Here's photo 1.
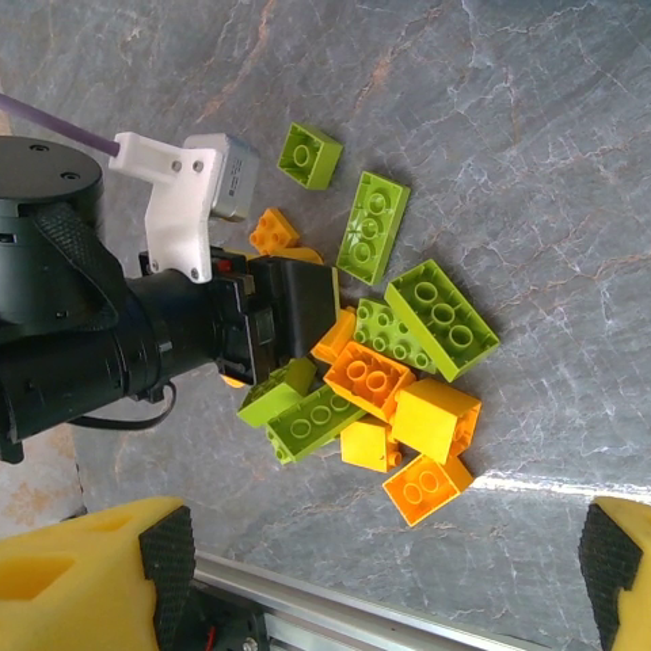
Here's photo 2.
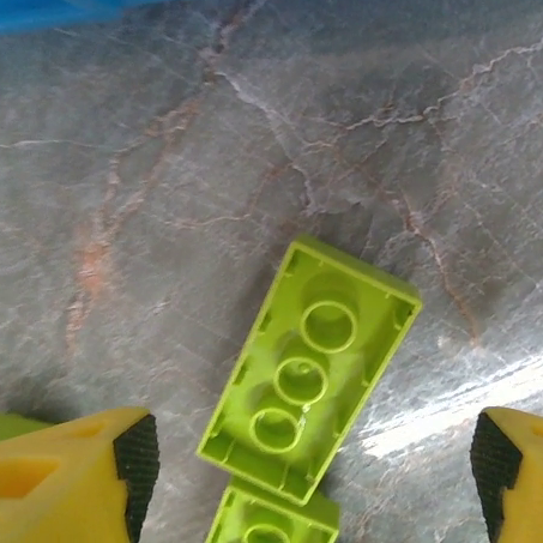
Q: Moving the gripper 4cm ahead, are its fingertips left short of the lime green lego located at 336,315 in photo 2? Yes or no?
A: no
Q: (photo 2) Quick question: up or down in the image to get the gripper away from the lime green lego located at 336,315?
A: down
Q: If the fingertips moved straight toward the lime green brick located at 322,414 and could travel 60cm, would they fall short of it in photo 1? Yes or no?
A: no
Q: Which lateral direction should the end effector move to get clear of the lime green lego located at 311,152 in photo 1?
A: right
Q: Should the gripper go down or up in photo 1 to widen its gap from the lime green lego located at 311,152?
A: down
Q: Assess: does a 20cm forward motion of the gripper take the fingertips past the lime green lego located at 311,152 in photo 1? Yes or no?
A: no
